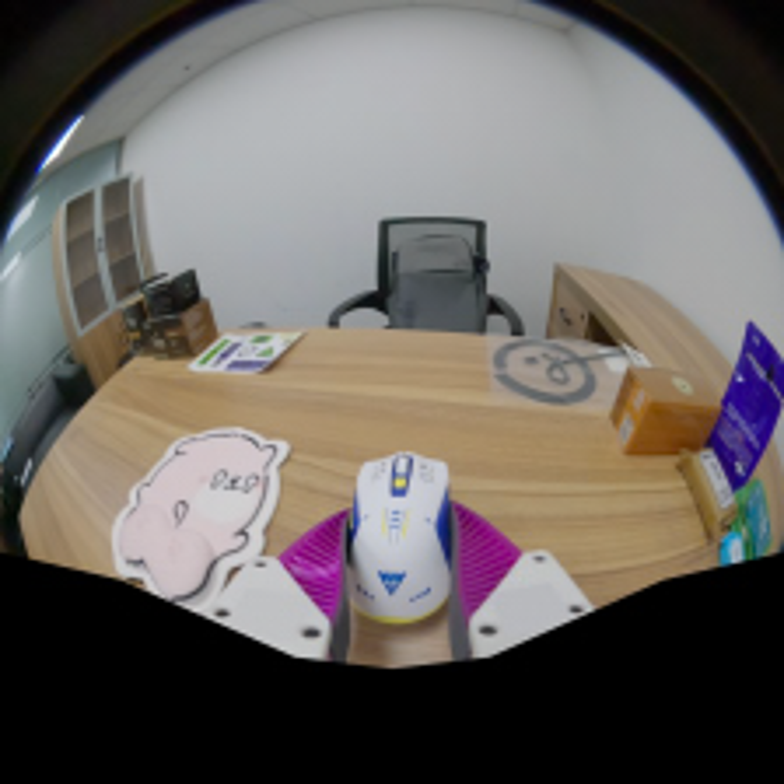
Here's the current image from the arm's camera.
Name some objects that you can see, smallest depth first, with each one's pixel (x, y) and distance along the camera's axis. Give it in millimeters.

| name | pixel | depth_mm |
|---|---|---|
| pink pig mouse pad | [204, 509] | 238 |
| brown cardboard box | [187, 334] | 494 |
| wooden cabinet | [572, 313] | 860 |
| black office chair | [432, 271] | 991 |

